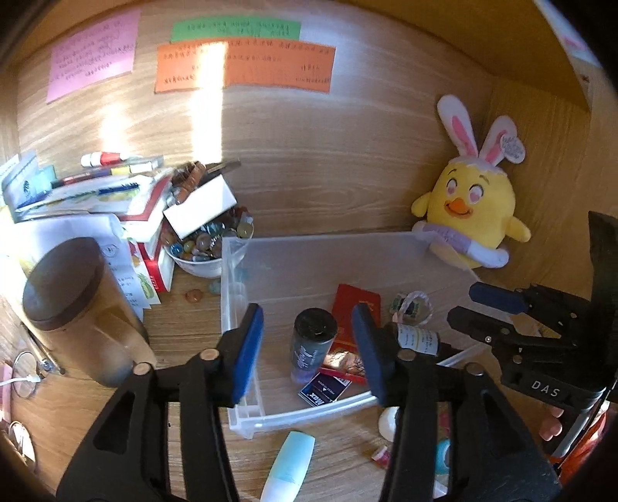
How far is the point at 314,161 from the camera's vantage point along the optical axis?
0.304 m

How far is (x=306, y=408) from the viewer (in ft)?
0.556

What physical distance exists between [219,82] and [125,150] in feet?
0.464

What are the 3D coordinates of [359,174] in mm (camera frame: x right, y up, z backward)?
(77, 114, -337)

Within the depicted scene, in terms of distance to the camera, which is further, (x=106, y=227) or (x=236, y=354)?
(x=106, y=227)

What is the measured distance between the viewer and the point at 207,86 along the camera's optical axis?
0.663ft

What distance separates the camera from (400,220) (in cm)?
41.7

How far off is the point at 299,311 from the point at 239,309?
0.066 meters

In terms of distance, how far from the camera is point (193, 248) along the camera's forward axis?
229 millimetres

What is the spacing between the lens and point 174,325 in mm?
213

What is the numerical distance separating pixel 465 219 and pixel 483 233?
3.4 cm

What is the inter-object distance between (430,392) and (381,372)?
21 millimetres

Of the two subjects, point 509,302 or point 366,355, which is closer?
point 366,355

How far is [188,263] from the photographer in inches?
8.65

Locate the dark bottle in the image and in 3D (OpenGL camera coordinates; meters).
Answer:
[311,348], at (0.002, -0.056, -0.129)

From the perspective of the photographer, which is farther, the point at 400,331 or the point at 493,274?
the point at 493,274

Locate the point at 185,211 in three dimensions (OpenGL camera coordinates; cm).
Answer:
(-12.2, 3.9, -21.3)

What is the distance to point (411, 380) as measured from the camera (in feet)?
0.203
